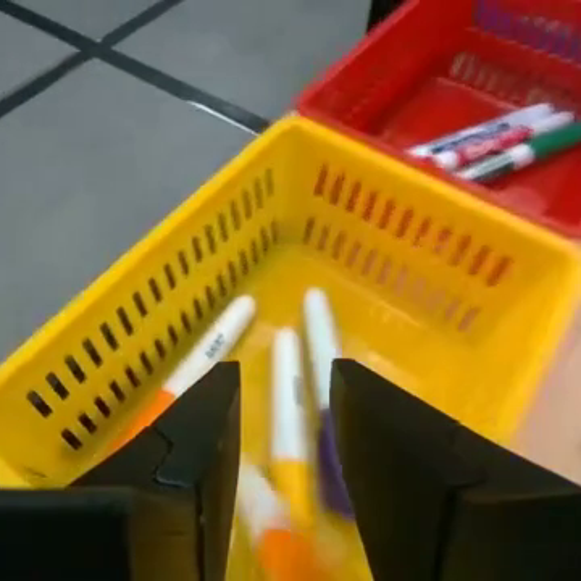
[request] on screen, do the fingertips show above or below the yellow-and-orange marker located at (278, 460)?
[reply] above
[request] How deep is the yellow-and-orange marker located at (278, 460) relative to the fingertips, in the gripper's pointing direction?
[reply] about 1.7 inches
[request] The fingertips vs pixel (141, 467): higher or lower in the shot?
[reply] higher
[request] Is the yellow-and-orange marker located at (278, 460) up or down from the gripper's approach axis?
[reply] down
